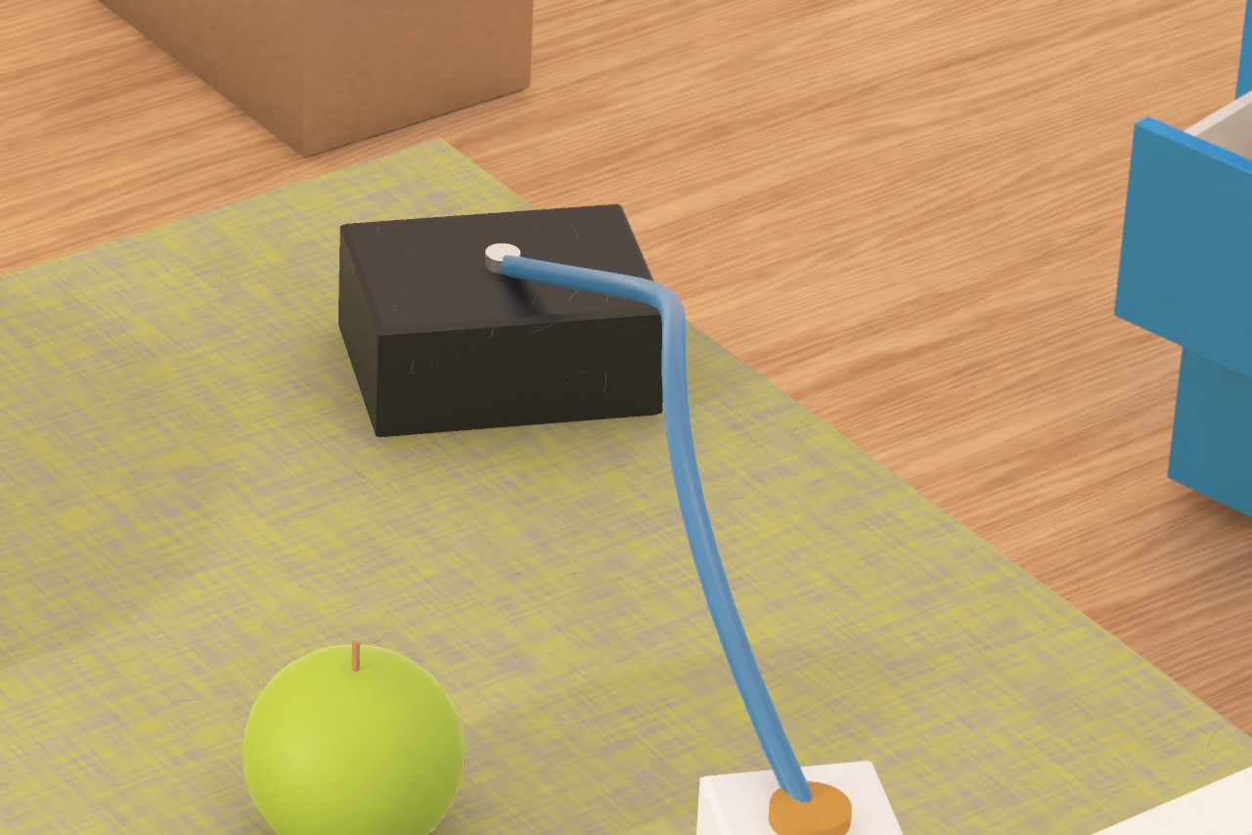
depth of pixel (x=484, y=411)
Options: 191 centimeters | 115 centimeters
191 centimeters

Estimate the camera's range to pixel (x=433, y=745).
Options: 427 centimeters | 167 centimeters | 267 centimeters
167 centimeters

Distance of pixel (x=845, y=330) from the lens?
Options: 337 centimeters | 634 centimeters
337 centimeters

